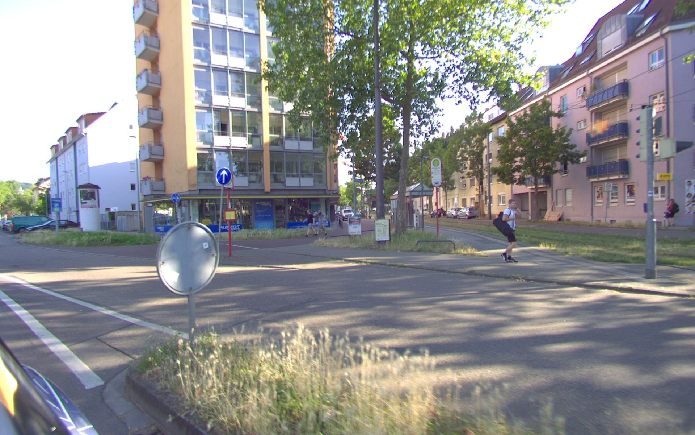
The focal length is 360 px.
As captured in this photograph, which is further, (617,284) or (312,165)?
(312,165)

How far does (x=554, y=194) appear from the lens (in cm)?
3435

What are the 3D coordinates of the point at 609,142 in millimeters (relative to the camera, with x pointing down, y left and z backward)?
(-5431, -20283, -27388)

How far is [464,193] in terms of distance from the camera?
5730 cm

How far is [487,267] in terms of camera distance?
29.8ft

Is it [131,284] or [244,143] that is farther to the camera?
[244,143]

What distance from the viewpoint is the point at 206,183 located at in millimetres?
25102

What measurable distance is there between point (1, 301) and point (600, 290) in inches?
419

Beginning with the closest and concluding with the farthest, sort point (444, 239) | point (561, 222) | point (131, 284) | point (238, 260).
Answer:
point (131, 284), point (238, 260), point (444, 239), point (561, 222)

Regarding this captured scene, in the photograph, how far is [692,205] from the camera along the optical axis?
863 inches

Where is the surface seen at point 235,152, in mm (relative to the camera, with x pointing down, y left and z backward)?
(-4477, 7655, -25905)

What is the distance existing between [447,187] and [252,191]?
38103 millimetres

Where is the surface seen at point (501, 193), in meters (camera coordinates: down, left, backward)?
(-2.83, -19.86, -45.09)

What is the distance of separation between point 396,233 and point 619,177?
1975 centimetres

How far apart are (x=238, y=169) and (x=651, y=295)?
84.7 feet

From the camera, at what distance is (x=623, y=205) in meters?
26.2

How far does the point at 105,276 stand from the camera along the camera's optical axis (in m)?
9.54

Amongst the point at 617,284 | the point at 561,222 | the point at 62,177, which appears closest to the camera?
the point at 617,284

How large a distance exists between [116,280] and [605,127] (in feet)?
105

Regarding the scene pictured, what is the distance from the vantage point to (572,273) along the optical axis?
773cm

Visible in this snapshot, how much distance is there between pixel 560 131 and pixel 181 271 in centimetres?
2993

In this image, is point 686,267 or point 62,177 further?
point 62,177

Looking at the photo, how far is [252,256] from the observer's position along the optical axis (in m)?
13.9
